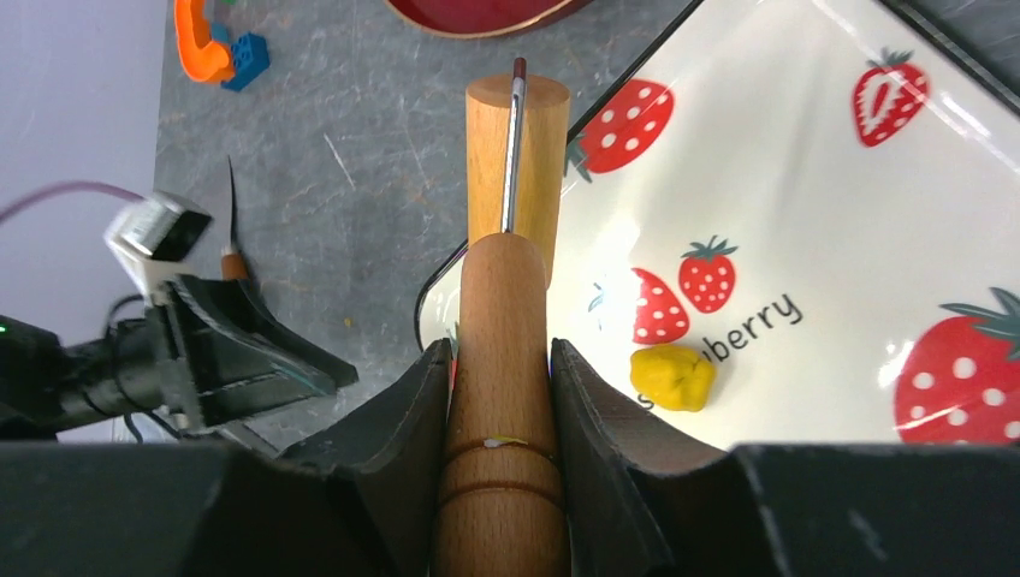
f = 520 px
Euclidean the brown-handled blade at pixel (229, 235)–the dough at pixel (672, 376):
51.0 centimeters.
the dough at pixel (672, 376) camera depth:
28.7 centimeters.
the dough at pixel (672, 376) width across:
4.6 centimeters.
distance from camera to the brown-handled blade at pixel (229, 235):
57.9 centimeters.
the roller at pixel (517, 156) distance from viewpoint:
17.8 centimeters.
